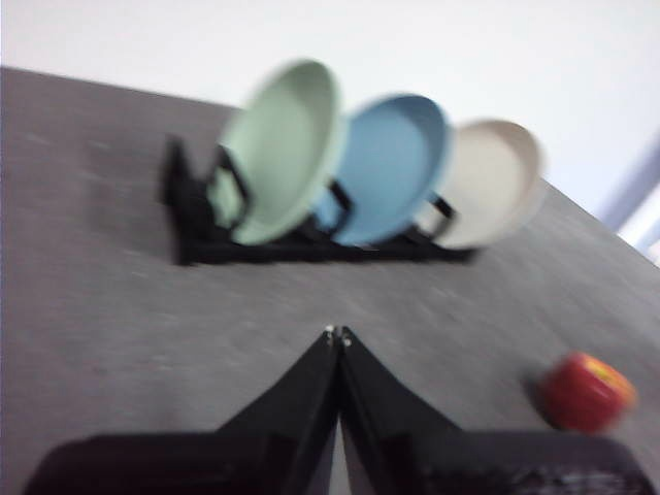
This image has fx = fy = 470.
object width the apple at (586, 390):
7.5 centimeters.
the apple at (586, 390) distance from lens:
41.7 centimeters.
